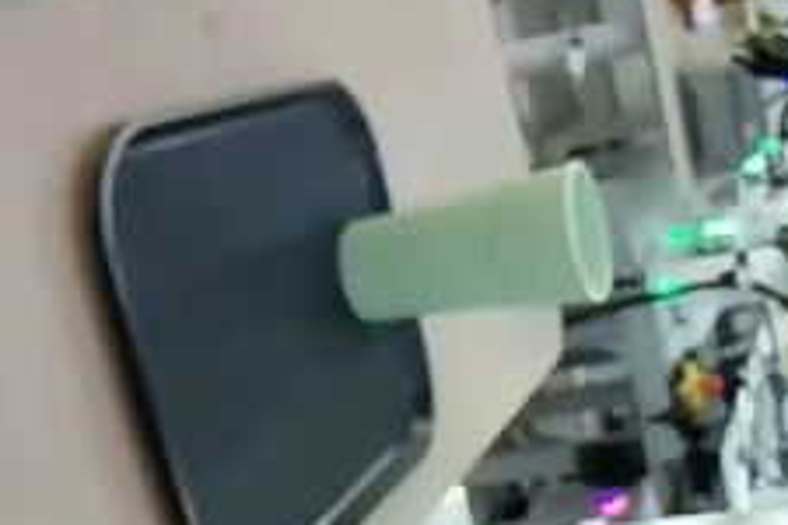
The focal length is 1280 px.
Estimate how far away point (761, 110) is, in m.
2.68
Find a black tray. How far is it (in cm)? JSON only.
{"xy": [285, 411], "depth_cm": 72.0}
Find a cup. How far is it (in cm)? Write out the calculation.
Position in the image: (520, 243)
Edge pixels: (342, 253), (608, 230)
Apparent size = sqrt((608 - 342)^2 + (253 - 230)^2) = 267 px
Real size: about 16.8 cm
Distance from the camera = focal length * real size / apparent size = 1280 * 16.8 / 267 = 80.5 cm
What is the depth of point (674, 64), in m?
2.37
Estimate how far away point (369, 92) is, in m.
0.90
